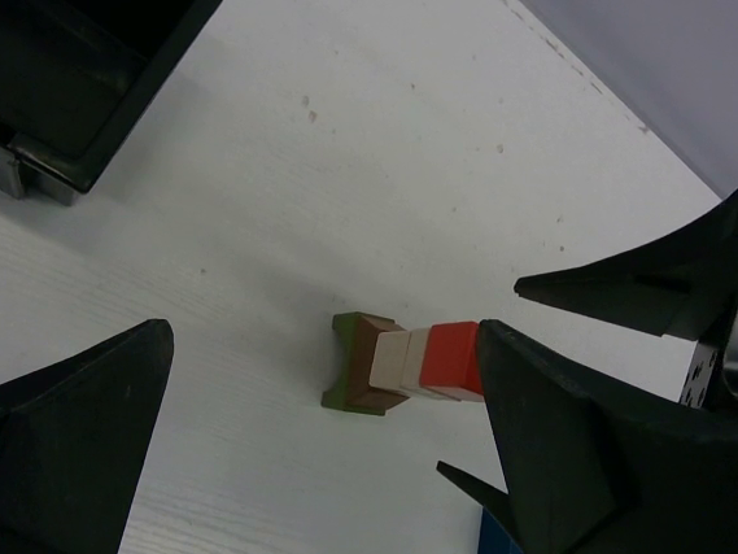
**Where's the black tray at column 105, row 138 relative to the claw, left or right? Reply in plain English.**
Left, judging by the image.

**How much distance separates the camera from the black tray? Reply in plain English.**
Depth: 204 millimetres.

